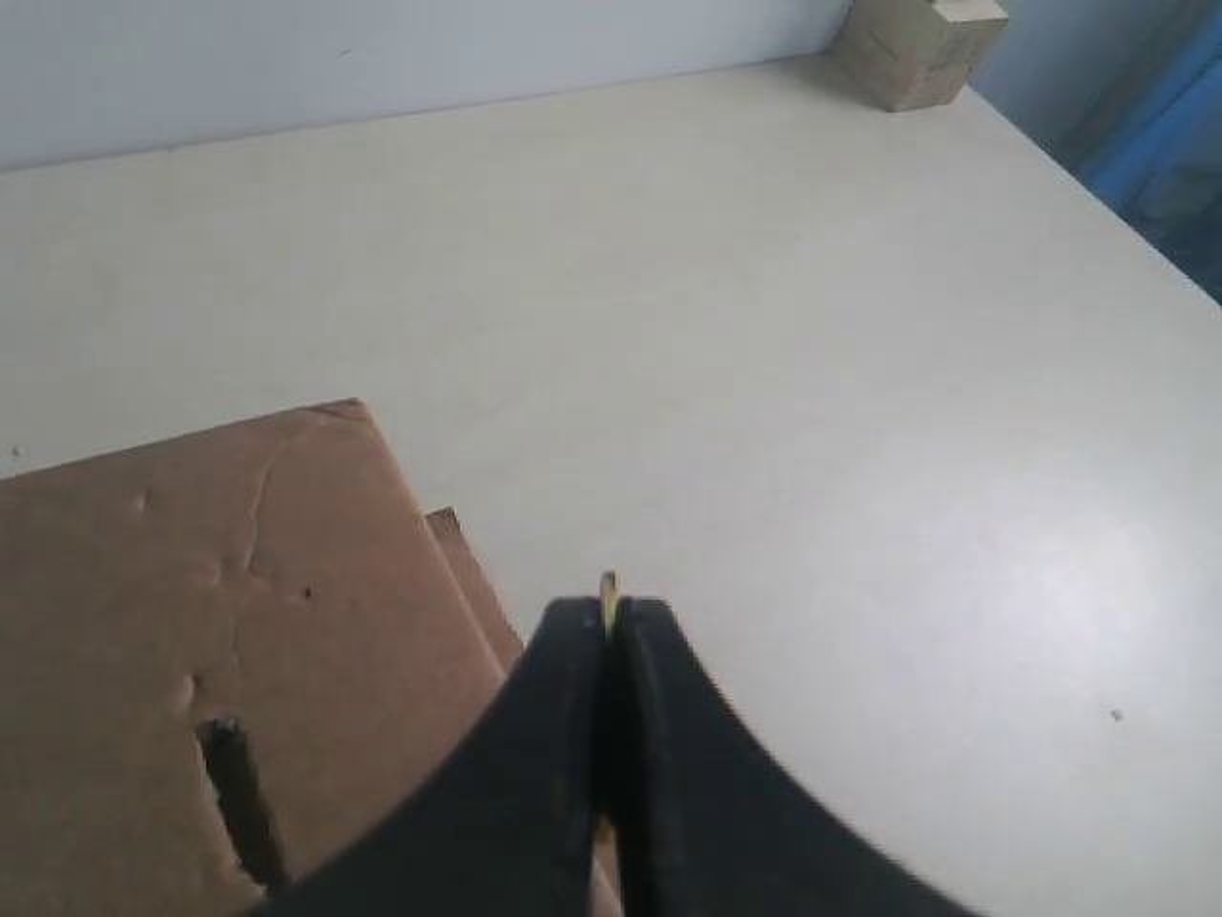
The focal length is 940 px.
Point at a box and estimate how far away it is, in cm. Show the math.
Position in the image: (913, 52)
Endpoints: (833, 55), (984, 55)
Span in pixels = 984 - 833 = 151 px
True span ≈ 10.9 cm
Distance from the camera = focal length × true span / span in pixels = 940 × 10.9 / 151 = 67.9 cm
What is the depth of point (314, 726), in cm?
22.7
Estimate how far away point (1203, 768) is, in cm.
43.0
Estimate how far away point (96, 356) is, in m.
0.39
